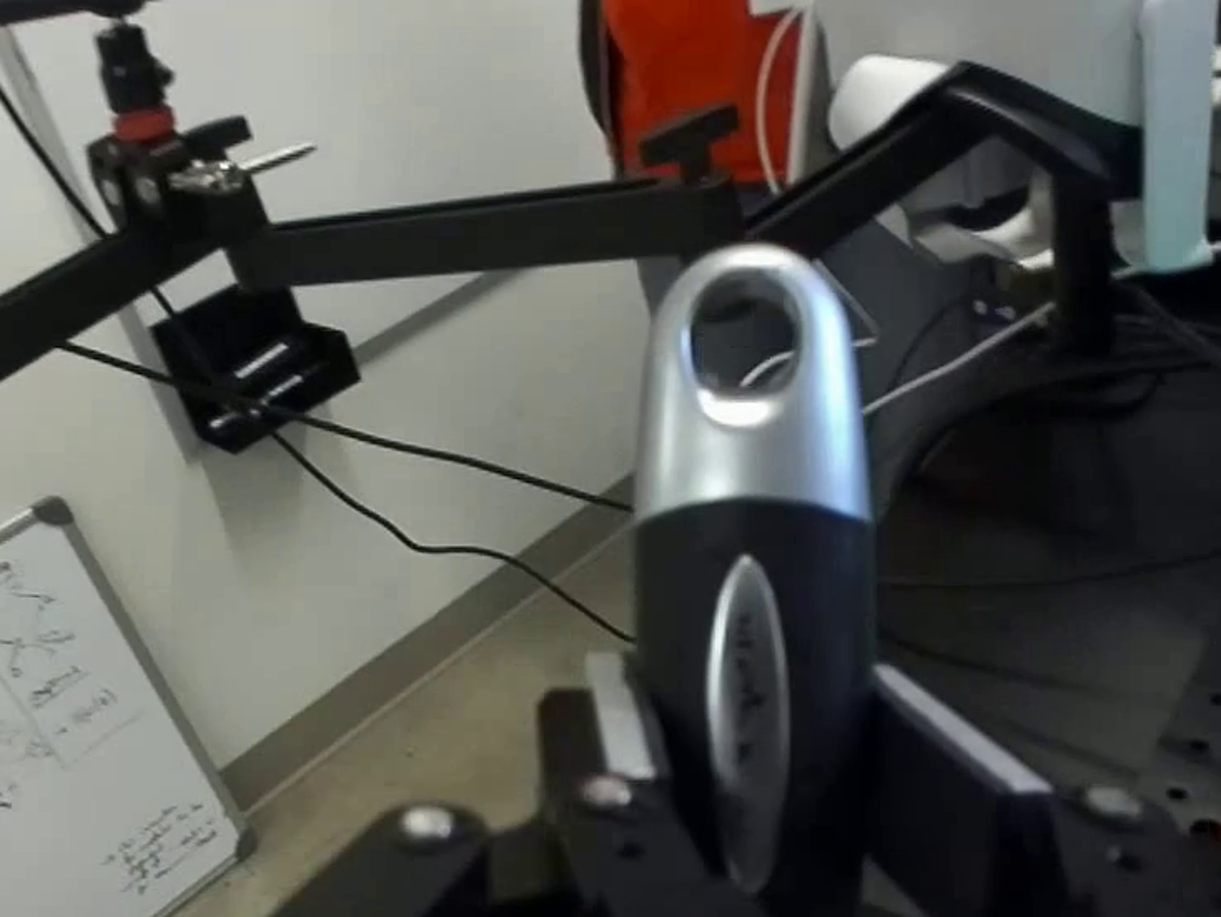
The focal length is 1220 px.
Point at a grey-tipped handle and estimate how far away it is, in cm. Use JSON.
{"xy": [676, 616], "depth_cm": 15.4}
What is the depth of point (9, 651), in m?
1.70
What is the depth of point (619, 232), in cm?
47.3
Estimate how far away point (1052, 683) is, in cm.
50.6
